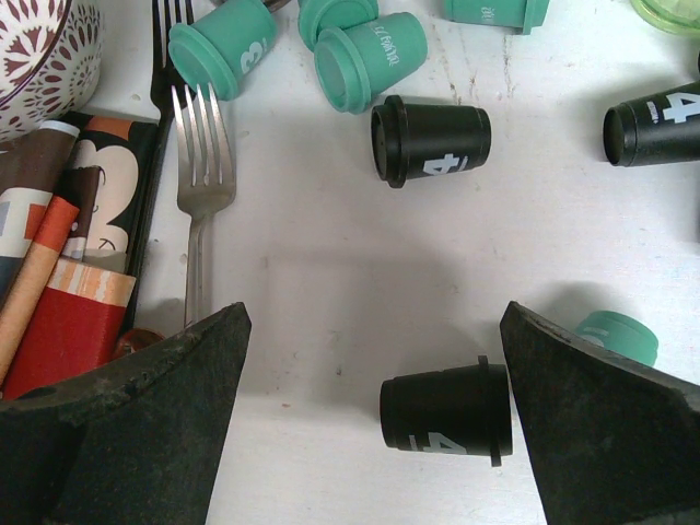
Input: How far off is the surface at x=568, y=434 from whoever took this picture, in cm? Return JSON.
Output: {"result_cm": 9.7}
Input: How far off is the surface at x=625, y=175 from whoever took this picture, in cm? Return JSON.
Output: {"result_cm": 17.7}
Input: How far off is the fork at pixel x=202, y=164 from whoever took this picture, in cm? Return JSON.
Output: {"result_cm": 19.5}
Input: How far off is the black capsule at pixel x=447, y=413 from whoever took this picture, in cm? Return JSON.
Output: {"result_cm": 13.9}
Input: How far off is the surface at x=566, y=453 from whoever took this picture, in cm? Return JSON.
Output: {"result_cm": 9.8}
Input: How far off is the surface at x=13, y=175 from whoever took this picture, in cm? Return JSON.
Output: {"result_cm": 16.9}
